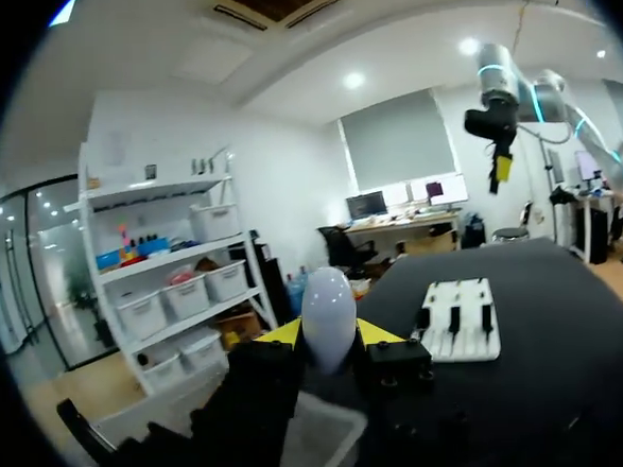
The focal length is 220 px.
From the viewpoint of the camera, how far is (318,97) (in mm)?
2486

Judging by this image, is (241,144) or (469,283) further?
(241,144)

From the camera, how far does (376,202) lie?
9.835ft

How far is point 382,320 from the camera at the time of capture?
44.8cm

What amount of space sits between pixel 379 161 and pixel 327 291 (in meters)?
3.265

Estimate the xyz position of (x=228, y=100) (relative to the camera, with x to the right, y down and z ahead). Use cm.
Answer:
(-99.4, -154.6, 215.0)

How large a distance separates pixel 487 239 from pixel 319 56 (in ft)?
9.514

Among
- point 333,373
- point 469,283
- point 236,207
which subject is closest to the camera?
point 333,373

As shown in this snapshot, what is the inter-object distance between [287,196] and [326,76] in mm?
1514

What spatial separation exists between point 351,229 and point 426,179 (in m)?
1.232

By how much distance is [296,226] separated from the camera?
2.734 metres

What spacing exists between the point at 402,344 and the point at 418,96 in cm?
341.5

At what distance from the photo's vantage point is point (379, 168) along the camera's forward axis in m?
3.058

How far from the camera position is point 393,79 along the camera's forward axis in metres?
2.133

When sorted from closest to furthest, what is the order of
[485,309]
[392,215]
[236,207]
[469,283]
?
1. [485,309]
2. [469,283]
3. [236,207]
4. [392,215]

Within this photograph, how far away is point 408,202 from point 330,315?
3.120 metres

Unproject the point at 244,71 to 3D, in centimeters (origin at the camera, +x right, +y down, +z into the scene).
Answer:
(-71.8, -164.6, 177.4)

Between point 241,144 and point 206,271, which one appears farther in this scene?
point 241,144

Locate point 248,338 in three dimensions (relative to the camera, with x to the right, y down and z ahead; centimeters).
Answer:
(-48.7, 78.6, 152.1)

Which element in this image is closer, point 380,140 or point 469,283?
point 469,283

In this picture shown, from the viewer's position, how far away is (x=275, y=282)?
1953mm

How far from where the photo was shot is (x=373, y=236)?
3136 millimetres

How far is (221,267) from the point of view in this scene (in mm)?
1414
